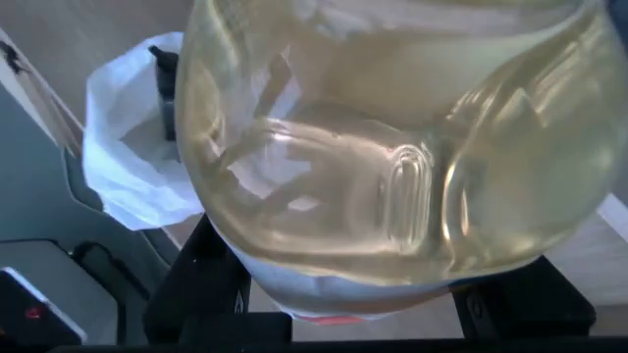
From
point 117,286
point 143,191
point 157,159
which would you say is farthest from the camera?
point 117,286

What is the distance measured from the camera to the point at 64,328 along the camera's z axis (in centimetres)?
69.4

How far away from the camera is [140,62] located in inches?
17.48

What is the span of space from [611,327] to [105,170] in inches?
31.84

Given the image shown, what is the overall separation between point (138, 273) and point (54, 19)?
77.9 centimetres

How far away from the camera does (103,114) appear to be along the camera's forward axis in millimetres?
409

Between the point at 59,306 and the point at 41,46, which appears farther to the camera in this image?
the point at 59,306

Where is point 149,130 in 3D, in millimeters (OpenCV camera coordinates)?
(-238, -61, 466)

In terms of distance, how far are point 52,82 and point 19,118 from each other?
926 millimetres

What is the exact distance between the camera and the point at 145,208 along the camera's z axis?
0.37 metres

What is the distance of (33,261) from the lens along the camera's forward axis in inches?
29.01

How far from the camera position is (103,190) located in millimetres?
376

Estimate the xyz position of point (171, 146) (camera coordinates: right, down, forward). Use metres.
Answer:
(-0.209, -0.039, 0.472)

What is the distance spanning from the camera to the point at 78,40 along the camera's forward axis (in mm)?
501

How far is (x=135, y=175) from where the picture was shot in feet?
1.19

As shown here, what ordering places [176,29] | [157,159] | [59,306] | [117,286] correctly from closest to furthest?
[157,159], [176,29], [59,306], [117,286]

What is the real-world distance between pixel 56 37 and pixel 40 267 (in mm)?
551

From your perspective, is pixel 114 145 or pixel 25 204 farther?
pixel 25 204

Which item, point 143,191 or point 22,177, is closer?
point 143,191

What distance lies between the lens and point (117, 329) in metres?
0.81

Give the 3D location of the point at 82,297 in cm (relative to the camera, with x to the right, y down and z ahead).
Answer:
(-55.7, 30.4, 76.8)

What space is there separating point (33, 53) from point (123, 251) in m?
0.74

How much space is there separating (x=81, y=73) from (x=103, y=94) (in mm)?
104
